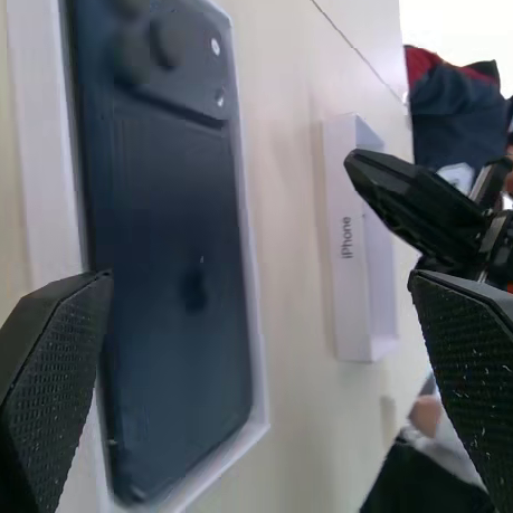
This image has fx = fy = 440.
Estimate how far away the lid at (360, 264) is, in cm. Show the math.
Physical size ≈ 18.5 cm
Opposite edges: (350, 113), (367, 363)
Size in the image = √((367 − 350)² + (363 − 113)²) = 251 px
Depth = focal length × physical size ÷ size in the image = 440 × 18.5 ÷ 251 = 32.4 cm
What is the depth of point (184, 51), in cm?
15.7
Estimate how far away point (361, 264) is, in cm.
32.2
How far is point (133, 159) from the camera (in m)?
0.131
